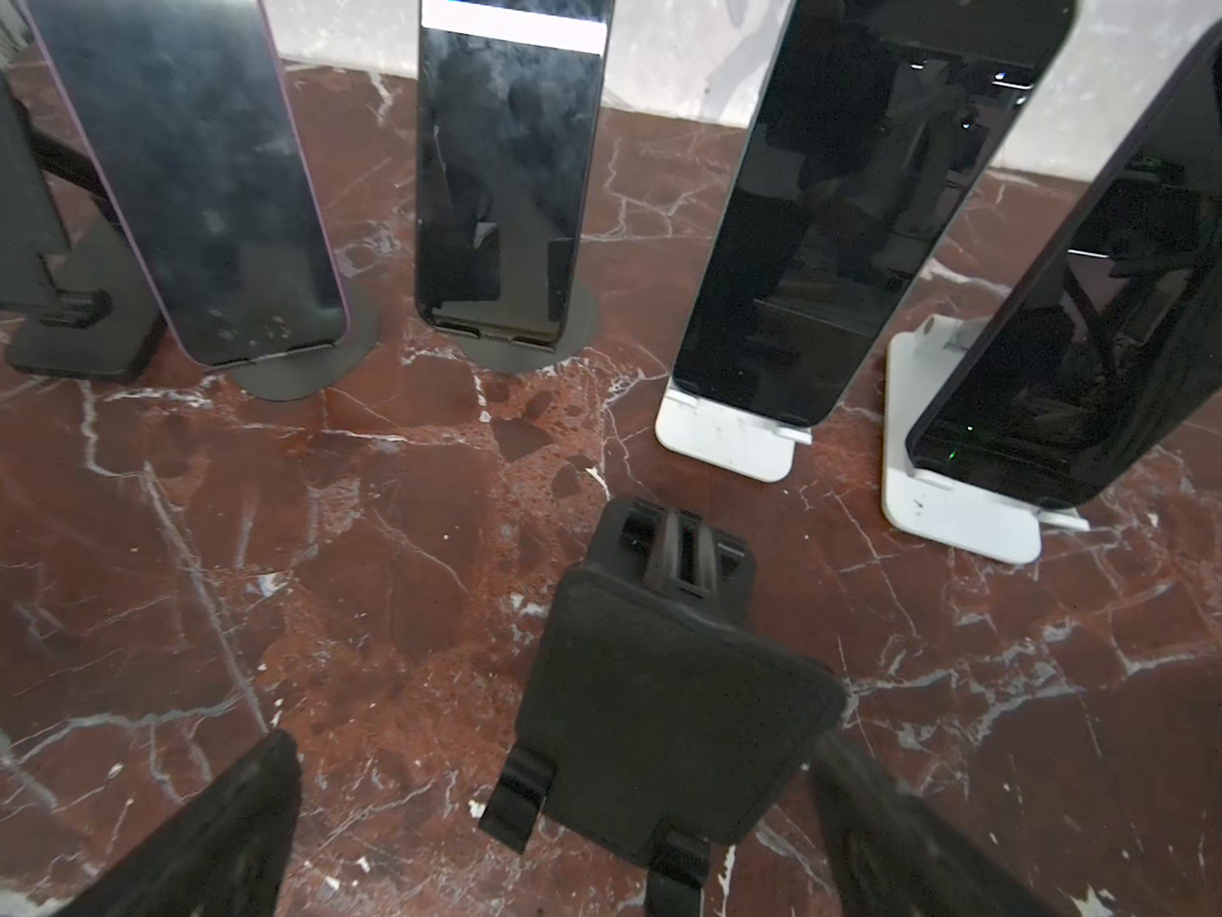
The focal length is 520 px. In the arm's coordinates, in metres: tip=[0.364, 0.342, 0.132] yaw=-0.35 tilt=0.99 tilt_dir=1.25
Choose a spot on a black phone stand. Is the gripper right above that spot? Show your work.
Black phone stand: pixel (671, 717)
Where the gripper would land: (562, 765)
Error right in the picture ≈ 0.028 m
Error up in the picture ≈ 0.009 m
Picture right, in the arm's axes = (cos(yaw), sin(yaw)) = (cos(-0.35), sin(-0.35)) = (0.939, -0.343)
Picture up, in the arm's axes = (-sin(yaw), cos(yaw)) = (0.343, 0.939)
Move = error right × picture right + error up × picture up = 0.028 × (0.939, -0.343) + 0.009 × (0.343, 0.939) = (0.029, -0.001) m
Target = tip + move = (0.364, 0.342) + (0.029, -0.001) = (0.393, 0.341) m
Length of the move = √(0.029² + (-0.001)²) = 0.029 m
Lined up (within 0.02 m)? 0.029 ≥ 0.02, so no
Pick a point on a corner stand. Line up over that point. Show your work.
Corner stand: pixel (285, 377)
Where the gripper would land: (562, 765)
Error right in the picture ≈ -0.147 m
Error up in the picture ≈ 0.167 m
Picture right, in the arm's axes = (cos(yaw), sin(yaw)) = (cos(-0.35), sin(-0.35)) = (0.939, -0.343)
Picture up, in the arm's axes = (-sin(yaw), cos(yaw)) = (0.343, 0.939)
Move = error right × picture right + error up × picture up = -0.147 × (0.939, -0.343) + 0.167 × (0.343, 0.939) = (-0.081, 0.207) m
Target = tip + move = (0.364, 0.342) + (-0.081, 0.207) = (0.283, 0.549) m
Length of the move = √((-0.081)² + 0.207²) = 0.222 m
Lined up to begin with (within 0.02 m)? 0.222 ≥ 0.02, so no
